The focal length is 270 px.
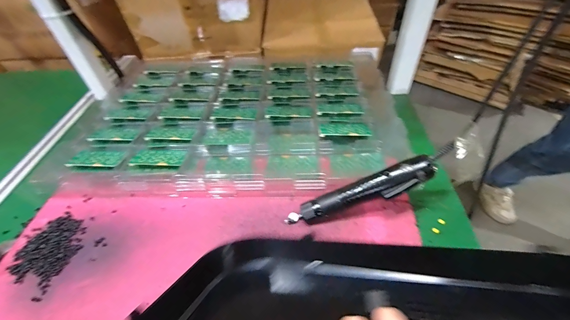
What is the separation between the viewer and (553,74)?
1.488 meters

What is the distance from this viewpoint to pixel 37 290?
0.369 meters

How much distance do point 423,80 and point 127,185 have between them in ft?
6.378

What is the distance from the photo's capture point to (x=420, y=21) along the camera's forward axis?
1.751ft

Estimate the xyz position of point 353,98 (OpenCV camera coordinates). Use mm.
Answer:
(153, -137, 595)

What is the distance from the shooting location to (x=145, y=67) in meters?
0.733

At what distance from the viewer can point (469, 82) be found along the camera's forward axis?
1.686m

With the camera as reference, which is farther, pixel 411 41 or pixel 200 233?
pixel 411 41

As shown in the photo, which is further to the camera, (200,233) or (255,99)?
(255,99)

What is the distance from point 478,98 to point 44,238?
209.5 centimetres

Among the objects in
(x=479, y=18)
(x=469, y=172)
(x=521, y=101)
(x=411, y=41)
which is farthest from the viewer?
(x=521, y=101)

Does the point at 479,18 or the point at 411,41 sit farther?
the point at 479,18

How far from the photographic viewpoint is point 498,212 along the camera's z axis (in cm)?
121.5

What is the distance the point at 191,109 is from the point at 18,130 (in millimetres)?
973

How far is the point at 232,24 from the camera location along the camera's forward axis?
1.089 metres

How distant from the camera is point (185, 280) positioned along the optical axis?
29.4 cm

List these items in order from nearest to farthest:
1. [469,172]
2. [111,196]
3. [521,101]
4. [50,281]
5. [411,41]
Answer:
[469,172] < [50,281] < [111,196] < [411,41] < [521,101]

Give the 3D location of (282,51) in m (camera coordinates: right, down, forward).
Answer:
(-0.012, -0.461, 1.132)

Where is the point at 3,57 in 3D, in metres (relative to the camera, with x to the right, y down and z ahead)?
(-1.236, -0.449, 1.174)

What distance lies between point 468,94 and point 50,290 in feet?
6.904

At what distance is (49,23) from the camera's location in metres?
0.551

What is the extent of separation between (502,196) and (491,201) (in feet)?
0.169

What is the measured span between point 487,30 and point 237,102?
1660mm
